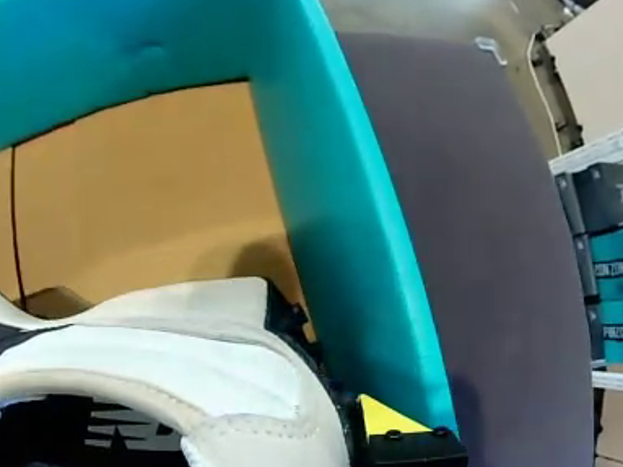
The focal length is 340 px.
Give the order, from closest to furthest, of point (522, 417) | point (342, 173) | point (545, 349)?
point (342, 173) < point (522, 417) < point (545, 349)

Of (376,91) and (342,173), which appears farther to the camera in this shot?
(376,91)

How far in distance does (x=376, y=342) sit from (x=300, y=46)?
13.2 centimetres

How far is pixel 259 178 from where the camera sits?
0.242m

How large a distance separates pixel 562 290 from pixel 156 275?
0.388m

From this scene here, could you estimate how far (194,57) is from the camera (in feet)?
0.700

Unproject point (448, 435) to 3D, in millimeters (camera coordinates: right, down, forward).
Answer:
(37, 55, 76)

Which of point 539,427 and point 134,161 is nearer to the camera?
point 134,161

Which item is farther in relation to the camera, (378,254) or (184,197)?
(184,197)

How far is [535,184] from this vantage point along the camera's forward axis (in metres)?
0.316

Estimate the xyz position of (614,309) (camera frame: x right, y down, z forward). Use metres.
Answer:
(0.986, 0.218, 0.773)

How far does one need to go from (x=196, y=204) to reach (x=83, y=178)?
9.3 centimetres

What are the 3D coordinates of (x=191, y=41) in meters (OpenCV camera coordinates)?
(-0.083, -0.132, 0.197)

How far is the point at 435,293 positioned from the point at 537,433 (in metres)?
0.212

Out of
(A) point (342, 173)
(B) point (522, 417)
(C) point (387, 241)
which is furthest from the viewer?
(B) point (522, 417)

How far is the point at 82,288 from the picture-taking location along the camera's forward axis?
0.197 metres

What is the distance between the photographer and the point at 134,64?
19.6 cm

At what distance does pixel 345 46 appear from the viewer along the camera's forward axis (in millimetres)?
293

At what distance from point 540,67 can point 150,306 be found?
2395 mm

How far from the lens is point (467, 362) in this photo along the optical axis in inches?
10.01

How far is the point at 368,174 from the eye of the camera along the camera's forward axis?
0.362 ft

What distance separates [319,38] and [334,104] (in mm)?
30

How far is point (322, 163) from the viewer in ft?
0.473
